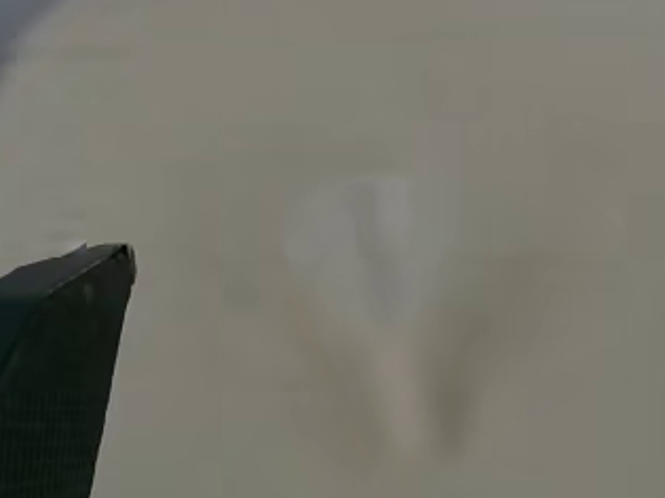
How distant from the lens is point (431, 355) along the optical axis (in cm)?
22.1

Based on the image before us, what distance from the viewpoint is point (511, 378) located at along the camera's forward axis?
0.693 ft

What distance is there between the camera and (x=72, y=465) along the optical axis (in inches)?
3.29

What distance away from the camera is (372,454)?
20.0 cm

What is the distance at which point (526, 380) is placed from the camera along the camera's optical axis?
0.210 m

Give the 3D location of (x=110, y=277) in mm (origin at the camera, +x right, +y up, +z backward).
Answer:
(-26, -3, -99)

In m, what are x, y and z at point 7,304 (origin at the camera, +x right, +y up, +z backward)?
(-0.029, -0.005, -0.076)

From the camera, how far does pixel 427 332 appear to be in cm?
22.7

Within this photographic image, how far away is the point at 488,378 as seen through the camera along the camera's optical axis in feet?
0.698

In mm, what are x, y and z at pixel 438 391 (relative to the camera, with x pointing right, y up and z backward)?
(27, -36, -212)

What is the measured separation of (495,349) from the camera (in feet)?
0.722

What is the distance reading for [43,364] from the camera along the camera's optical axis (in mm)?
75
